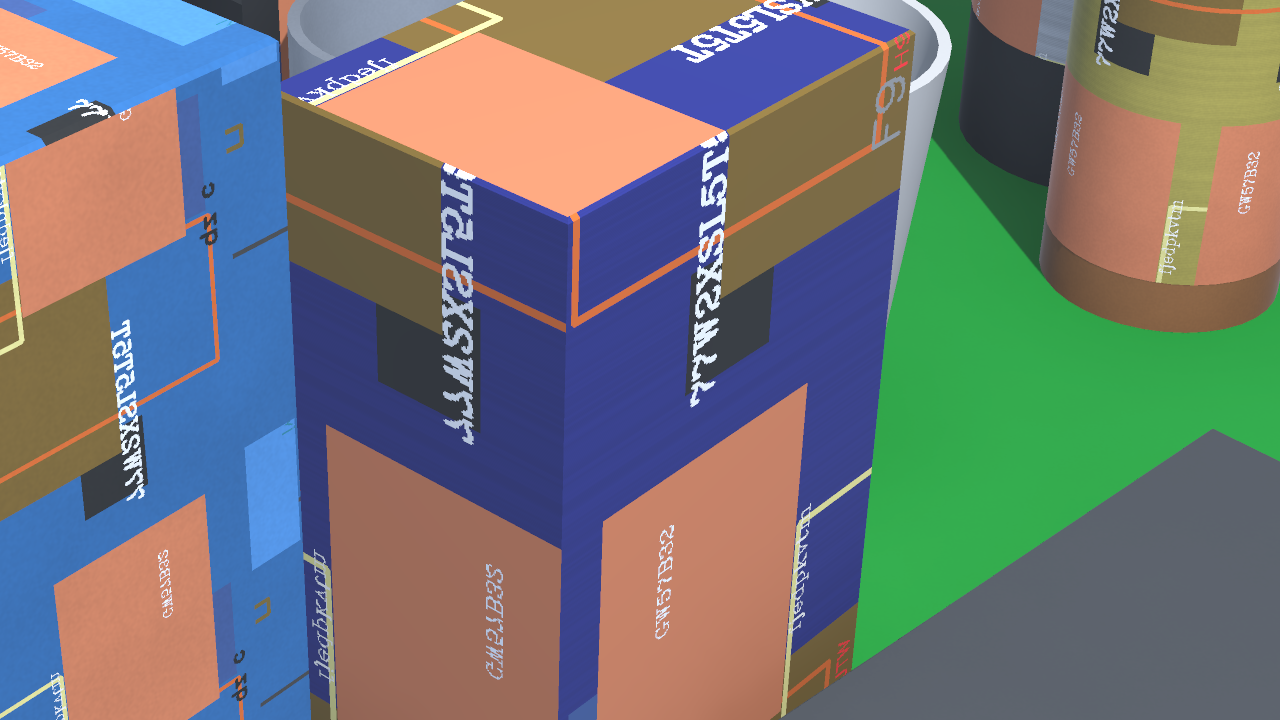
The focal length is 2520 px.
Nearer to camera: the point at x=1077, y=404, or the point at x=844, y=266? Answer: The point at x=844, y=266
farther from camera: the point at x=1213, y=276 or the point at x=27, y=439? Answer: The point at x=1213, y=276
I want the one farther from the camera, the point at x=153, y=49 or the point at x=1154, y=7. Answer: The point at x=1154, y=7
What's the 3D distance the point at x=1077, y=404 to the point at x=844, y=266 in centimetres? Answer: About 18.6 cm
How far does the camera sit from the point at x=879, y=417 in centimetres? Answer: About 64.3 cm
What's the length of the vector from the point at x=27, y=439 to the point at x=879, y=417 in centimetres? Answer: About 35.1 cm
